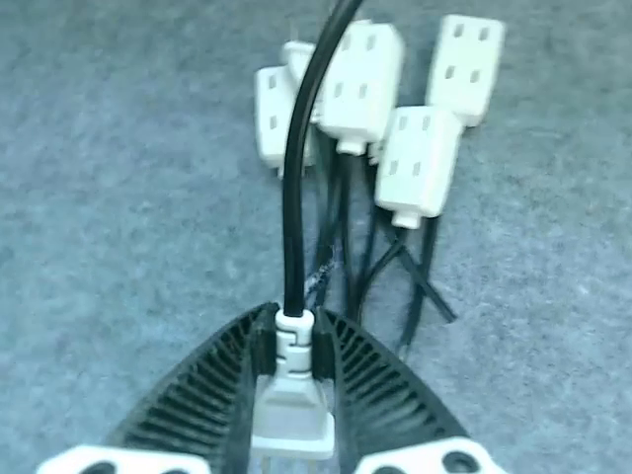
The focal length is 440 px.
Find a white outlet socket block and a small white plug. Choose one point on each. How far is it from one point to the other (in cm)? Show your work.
White outlet socket block: pixel (360, 86), depth ≈ 19.6 cm
Small white plug: pixel (292, 420), depth ≈ 12.6 cm
Difference in the image plane ≈ 12.0 cm
Depth difference = 19.6 − 12.6 = 7.0 cm
Straight-line distance = √(difference in the image plane² + depth difference²) = √(12.0² + 7.0²) = 13.9 cm
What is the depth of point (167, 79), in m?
0.258
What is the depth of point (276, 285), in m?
0.226
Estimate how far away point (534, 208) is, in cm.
21.6
